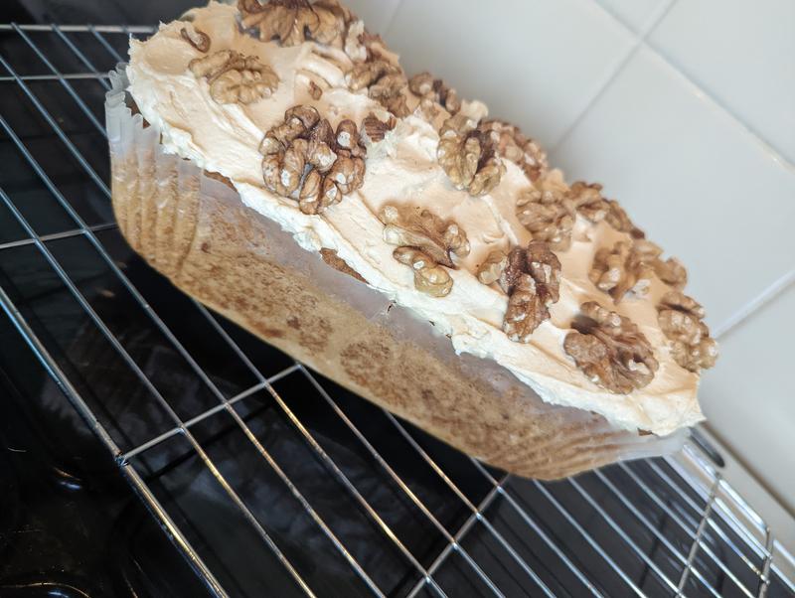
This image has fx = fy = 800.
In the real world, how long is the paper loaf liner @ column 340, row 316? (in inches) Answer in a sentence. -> The longest side of the paper loaf liner @ column 340, row 316 is approximately 7.9 in.
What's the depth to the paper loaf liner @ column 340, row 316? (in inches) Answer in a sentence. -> The distance from the camera to the paper loaf liner @ column 340, row 316 is 10.2 in.
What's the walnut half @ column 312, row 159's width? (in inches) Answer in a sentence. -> Edge to edge, the walnut half @ column 312, row 159 spans 1.2 in.
